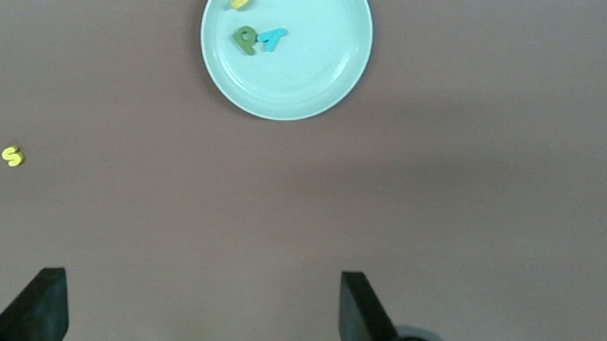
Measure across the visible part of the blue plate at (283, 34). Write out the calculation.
True size ≈ 19.8 cm
Opposite edges: (201, 34), (372, 34)
Apparent size = 372 - 201 = 171 px
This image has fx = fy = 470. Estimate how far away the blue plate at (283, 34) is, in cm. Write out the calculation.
Depth = focal length · true size / apparent size = 470 · 19.8 / 171 = 54.4 cm
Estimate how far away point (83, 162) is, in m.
0.597
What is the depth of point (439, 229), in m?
0.627
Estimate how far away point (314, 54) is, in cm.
56.3
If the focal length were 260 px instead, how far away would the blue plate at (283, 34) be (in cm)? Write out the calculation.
Depth = focal length · true size / apparent size = 260 · 19.8 / 171 = 30.1 cm
